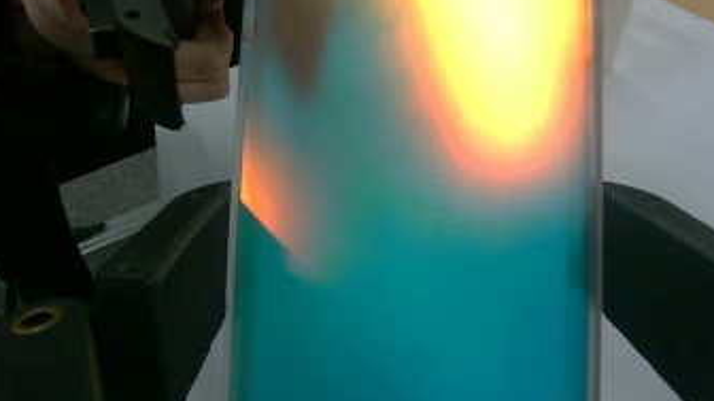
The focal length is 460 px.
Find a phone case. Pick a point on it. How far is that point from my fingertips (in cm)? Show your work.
Where the fingertips would meet: pixel (405, 213), depth ≈ 11.2 cm
Phone case: pixel (417, 183), depth ≈ 7.9 cm
Forward = object depth - fingertip depth = 7.9 - 11.2 = -3.3 cm
Right of the fingertips ≈ -0.1 cm
Down from the fingertips ≈ -0.7 cm
Total distance = sqrt(forward^2 + right^2 + down^2) = sqrt((-3.3)^2 + (-0.1)^2 + (-0.7)^2) = 3.4 cm
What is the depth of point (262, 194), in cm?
8.0
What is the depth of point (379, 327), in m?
0.079
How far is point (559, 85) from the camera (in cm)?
8.0
